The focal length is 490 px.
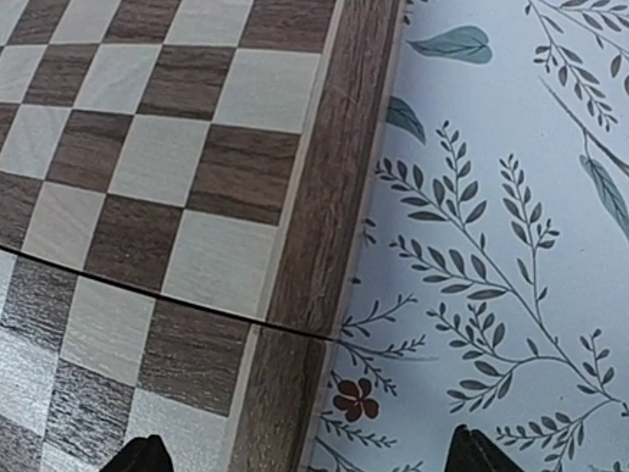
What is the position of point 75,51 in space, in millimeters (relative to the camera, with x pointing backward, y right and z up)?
(-174, -98, 75)

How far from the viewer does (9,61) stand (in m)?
0.18

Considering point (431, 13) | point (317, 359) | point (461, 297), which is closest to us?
point (317, 359)

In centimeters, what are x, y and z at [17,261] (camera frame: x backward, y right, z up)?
(-15.4, -10.6, -1.0)

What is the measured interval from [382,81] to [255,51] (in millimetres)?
45

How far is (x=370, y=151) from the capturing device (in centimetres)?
14.5

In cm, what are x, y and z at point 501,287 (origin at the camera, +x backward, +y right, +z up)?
(-15.1, 6.0, -1.7)

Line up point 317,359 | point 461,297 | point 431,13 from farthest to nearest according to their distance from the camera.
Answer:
point 431,13 → point 461,297 → point 317,359

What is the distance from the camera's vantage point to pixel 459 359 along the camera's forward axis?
148mm

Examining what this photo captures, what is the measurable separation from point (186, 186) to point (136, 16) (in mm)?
82

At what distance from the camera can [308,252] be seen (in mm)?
138

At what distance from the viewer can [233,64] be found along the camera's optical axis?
15.9 cm

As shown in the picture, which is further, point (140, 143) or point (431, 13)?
point (431, 13)

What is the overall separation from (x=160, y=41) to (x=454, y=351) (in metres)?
0.15

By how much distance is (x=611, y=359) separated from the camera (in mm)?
138

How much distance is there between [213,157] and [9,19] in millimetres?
147

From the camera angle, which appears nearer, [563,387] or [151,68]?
[563,387]

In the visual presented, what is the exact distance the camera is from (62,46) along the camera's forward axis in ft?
0.58

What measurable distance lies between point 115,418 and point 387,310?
9.2 centimetres

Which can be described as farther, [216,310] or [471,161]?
[471,161]

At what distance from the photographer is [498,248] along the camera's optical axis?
154 mm

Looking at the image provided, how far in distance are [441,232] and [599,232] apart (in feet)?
0.18

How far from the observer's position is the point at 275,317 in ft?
0.44
